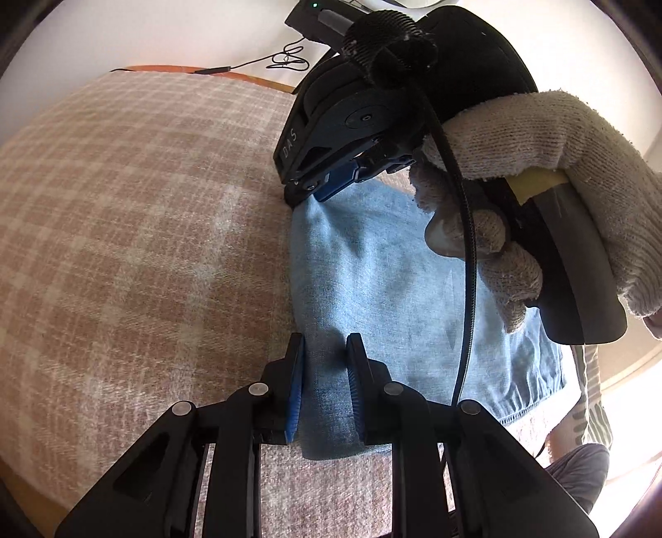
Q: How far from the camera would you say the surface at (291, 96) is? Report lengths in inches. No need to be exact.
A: 15 inches
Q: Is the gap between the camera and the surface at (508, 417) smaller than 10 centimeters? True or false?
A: false
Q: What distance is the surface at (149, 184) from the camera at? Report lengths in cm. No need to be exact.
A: 15 centimeters
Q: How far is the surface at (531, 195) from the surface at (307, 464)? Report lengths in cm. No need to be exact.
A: 15 centimeters
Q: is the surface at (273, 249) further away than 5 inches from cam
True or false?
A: true
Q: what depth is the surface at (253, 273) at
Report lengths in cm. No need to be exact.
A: 15 centimeters
